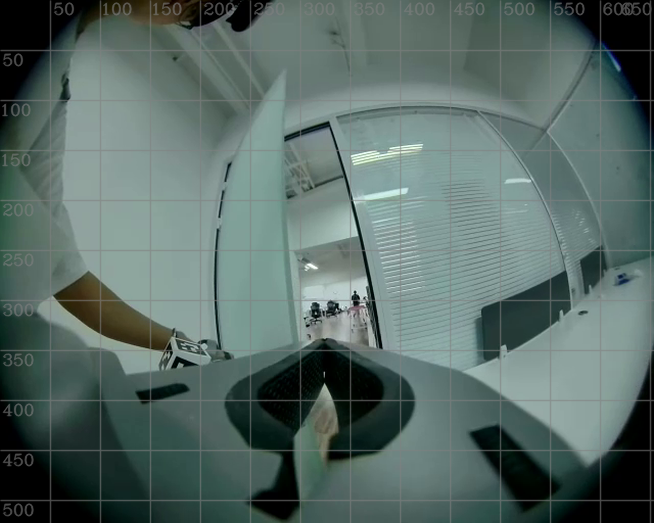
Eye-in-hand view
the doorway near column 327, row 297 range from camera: 403.4 centimetres
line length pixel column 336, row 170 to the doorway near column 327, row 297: 304.3 centimetres
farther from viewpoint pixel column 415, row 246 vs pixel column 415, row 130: pixel column 415, row 130
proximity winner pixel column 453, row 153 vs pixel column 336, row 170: pixel column 453, row 153
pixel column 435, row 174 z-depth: 65.0 centimetres
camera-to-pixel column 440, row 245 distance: 58.8 centimetres
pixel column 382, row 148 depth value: 74.6 centimetres
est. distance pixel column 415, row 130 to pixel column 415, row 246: 81.1 centimetres
